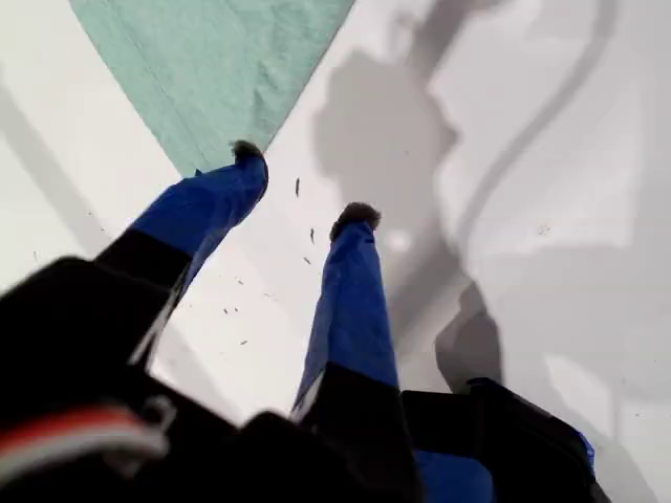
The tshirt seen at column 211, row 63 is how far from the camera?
~27.3 cm
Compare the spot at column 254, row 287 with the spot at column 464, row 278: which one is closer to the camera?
The spot at column 464, row 278
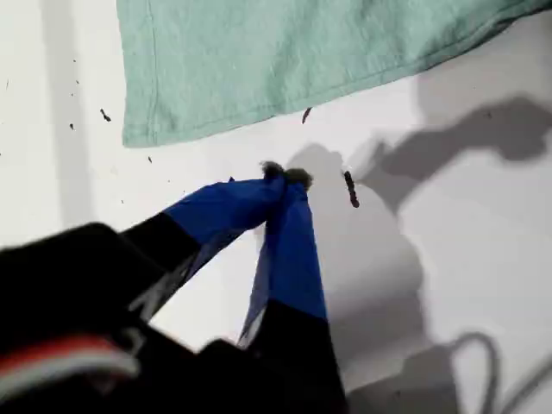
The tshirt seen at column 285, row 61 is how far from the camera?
~17.6 cm
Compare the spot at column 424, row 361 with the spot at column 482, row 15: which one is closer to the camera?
The spot at column 482, row 15
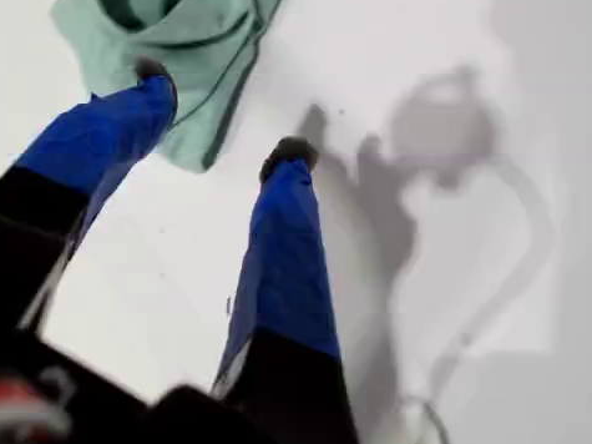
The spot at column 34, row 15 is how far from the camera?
~39.4 cm
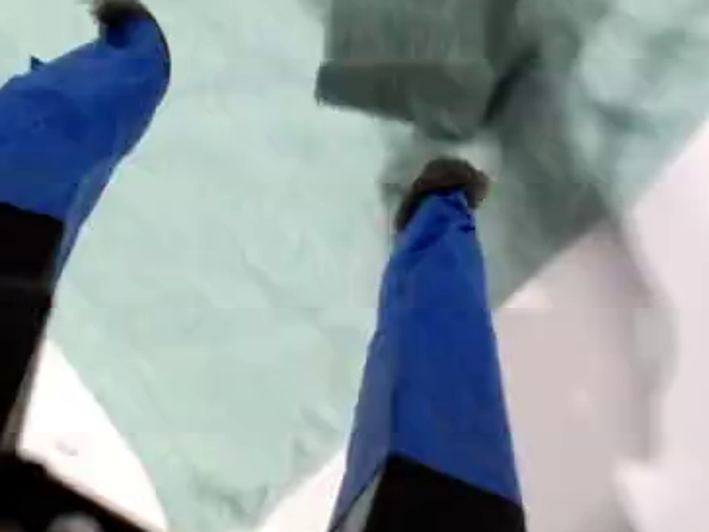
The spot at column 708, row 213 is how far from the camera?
~22.8 cm
